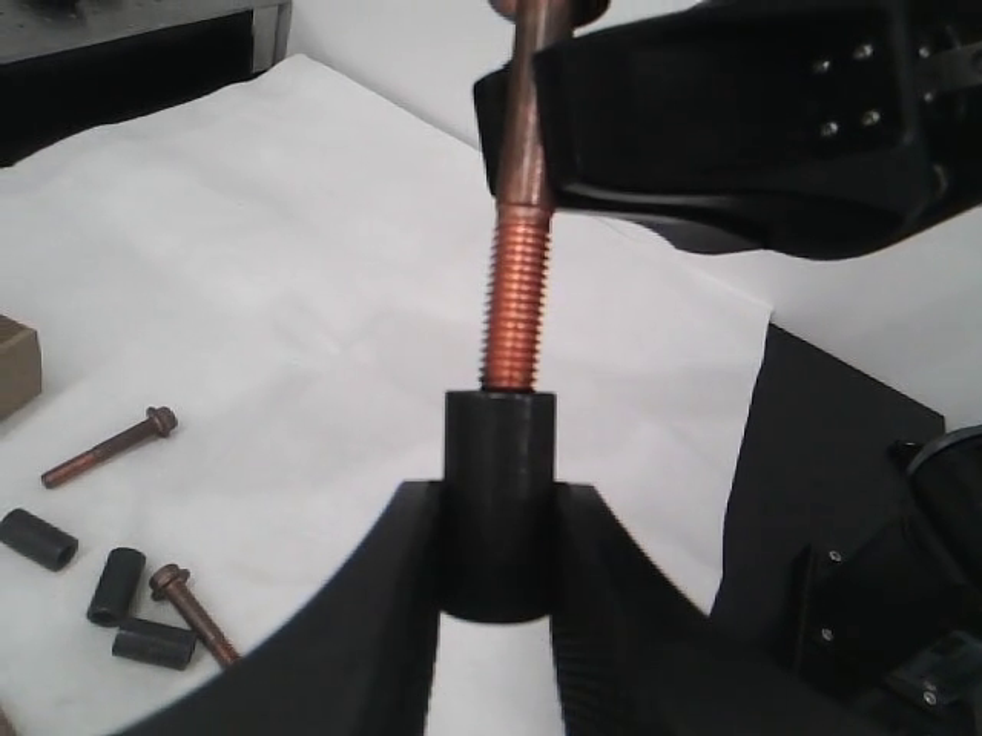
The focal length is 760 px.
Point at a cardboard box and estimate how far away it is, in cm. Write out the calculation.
Position in the image: (19, 341)
Edges: (20, 324), (20, 407)
Span in pixels = 407 − 324 = 83 px
Actual span ≈ 4.7 cm
Depth = focal length × actual span ÷ span in pixels = 760 × 4.7 ÷ 83 = 43.0 cm
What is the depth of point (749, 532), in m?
0.534
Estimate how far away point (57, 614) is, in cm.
35.8
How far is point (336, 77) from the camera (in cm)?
84.1
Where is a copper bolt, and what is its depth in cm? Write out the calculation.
Position in the image: (169, 583)
Edges: (158, 572), (235, 649)
Span in pixels = √((235 − 158)² + (649 − 572)²) = 109 px
Actual span ≈ 5.3 cm
Depth = focal length × actual span ÷ span in pixels = 760 × 5.3 ÷ 109 = 37.0 cm
